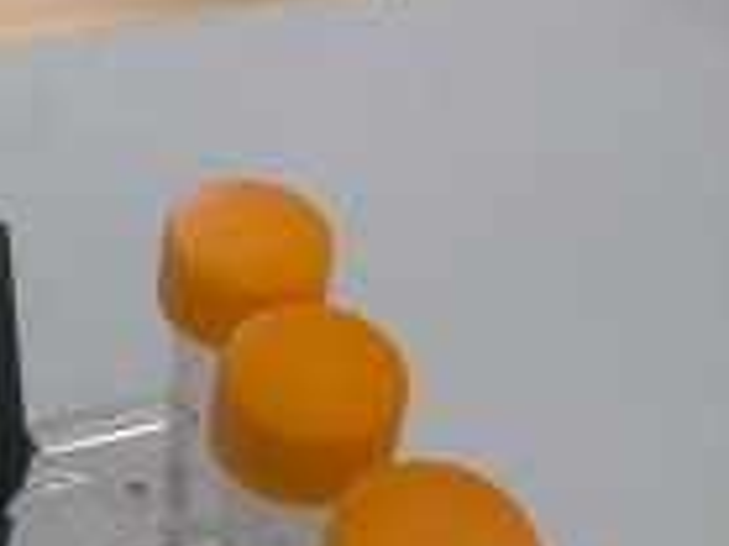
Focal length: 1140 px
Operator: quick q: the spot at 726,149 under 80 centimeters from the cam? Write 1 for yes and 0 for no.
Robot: 1
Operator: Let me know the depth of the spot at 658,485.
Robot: roughly 27.7 centimeters
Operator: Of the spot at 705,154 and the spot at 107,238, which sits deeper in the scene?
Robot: the spot at 705,154
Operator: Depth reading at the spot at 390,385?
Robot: roughly 12.2 centimeters
